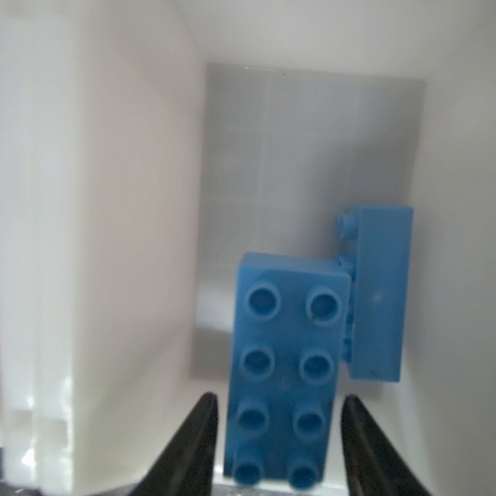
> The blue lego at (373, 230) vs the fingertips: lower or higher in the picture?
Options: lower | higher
higher
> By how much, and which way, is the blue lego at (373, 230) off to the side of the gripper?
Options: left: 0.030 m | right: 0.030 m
right: 0.030 m
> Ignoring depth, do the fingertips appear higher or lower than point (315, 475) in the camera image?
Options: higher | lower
higher
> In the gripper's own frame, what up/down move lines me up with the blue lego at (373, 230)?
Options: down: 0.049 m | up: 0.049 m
up: 0.049 m
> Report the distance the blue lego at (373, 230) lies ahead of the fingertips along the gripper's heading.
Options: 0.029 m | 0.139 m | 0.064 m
0.029 m
